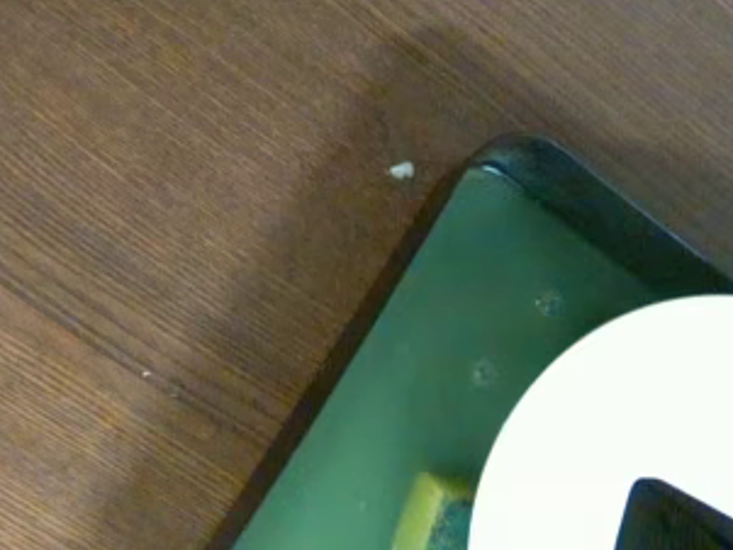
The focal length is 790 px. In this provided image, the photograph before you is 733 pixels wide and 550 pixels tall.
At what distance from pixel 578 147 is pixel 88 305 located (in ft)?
0.690

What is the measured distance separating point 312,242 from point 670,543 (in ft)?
0.751

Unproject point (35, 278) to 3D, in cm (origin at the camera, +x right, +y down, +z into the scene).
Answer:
(-12.1, 0.2, 27.6)

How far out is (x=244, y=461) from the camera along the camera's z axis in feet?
0.989

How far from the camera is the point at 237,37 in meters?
0.300

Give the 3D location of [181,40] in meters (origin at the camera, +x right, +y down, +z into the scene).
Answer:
(-0.071, -0.090, 0.293)

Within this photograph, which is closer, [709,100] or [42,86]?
[42,86]

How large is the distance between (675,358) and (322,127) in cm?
15.4

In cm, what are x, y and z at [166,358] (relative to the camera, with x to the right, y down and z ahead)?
(-7.5, 3.2, 29.1)

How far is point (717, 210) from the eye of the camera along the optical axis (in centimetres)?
36.8

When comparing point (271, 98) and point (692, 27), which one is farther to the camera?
point (692, 27)

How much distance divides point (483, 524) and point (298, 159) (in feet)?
0.486

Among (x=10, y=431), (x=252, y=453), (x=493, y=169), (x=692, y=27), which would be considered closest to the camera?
(x=10, y=431)

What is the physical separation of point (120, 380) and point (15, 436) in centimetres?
4.3

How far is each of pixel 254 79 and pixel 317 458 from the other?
14.9 cm

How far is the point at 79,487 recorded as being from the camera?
0.281m

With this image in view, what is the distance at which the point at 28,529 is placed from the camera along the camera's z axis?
27.5 cm

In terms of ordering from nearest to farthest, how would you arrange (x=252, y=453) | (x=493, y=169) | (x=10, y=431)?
(x=10, y=431) < (x=252, y=453) < (x=493, y=169)

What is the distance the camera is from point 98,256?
0.929 feet

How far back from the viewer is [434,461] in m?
0.324

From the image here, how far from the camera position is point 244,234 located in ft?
0.988

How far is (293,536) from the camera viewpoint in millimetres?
306
